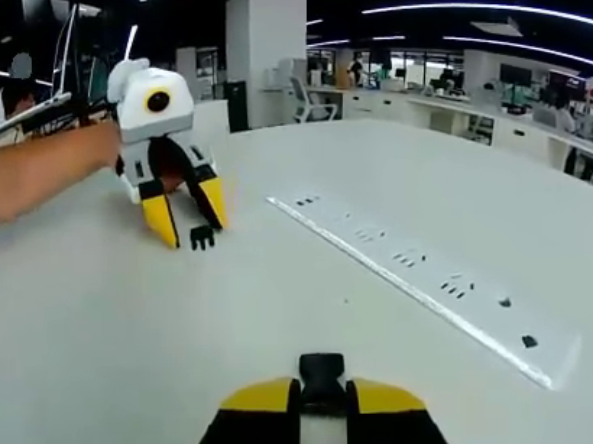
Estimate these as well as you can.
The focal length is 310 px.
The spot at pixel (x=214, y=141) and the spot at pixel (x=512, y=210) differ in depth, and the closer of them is the spot at pixel (x=512, y=210).
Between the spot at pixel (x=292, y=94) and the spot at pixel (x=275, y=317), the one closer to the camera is the spot at pixel (x=275, y=317).
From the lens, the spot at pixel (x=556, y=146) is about one hundred forty-seven centimetres away.
